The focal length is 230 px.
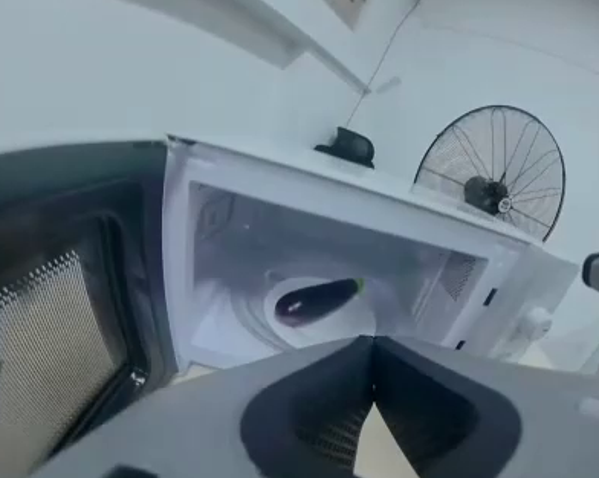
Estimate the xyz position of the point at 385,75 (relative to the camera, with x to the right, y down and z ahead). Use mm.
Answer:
(564, -1219, 1382)

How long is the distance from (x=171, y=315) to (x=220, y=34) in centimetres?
105.1

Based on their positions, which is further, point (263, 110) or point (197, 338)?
point (263, 110)

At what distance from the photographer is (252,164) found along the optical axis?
17.4 cm

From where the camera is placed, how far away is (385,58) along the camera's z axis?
1.346 m

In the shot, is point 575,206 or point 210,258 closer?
point 210,258

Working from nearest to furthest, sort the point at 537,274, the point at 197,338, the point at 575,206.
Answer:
the point at 537,274, the point at 197,338, the point at 575,206

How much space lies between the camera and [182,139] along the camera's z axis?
0.167m

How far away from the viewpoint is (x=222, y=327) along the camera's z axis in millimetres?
283

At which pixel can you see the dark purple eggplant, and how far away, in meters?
(317, 295), 0.293 meters

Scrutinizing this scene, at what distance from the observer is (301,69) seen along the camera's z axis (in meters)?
1.056

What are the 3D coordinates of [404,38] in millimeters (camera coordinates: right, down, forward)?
(666, -1504, 1236)

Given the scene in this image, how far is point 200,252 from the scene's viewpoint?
1.029 ft

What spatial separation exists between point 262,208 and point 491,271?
386mm

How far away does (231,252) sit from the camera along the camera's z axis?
397 millimetres

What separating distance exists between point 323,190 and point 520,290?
22.5 centimetres

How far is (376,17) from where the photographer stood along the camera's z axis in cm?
104.7

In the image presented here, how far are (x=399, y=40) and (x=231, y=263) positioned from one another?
6.287ft
